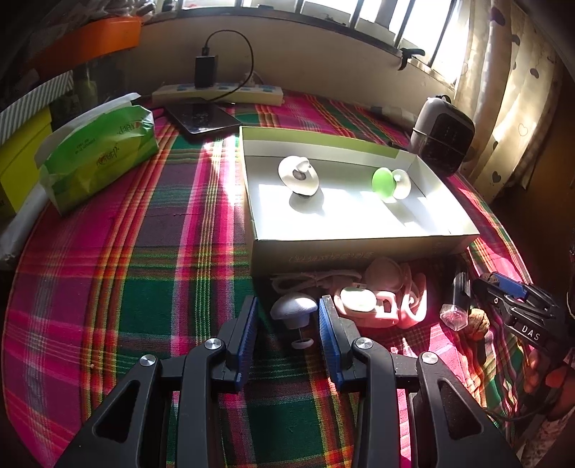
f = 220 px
Find the depth of the small white mushroom-shaped knob at (295,310).
About 109 mm

the spot at (352,347) vs the open white cardboard box at (359,248), which is further away
The open white cardboard box at (359,248)

The spot at (325,144) is how far from the camera?
About 226 mm

Give me the range from the camera to the plaid-clothed table at (144,252).
About 133 mm

Checking: how far is the spot at (405,192) from my camera right now?
About 208 mm

Which of the spot at (351,107) and the spot at (381,161) is the camera farther from?
The spot at (351,107)

From this vantage point, how far off is the spot at (156,364)?
About 62 mm

